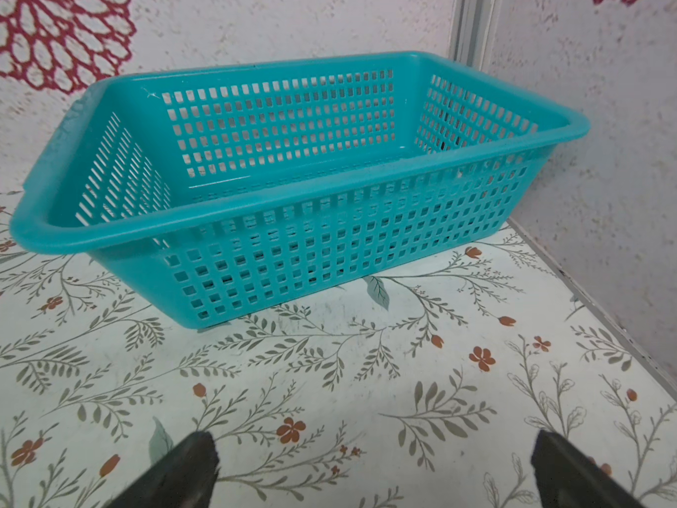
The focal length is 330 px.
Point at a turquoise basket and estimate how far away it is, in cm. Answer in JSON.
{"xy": [249, 212], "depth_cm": 16.2}
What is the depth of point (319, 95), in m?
0.379
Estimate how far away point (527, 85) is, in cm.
37.2
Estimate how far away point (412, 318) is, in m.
0.248
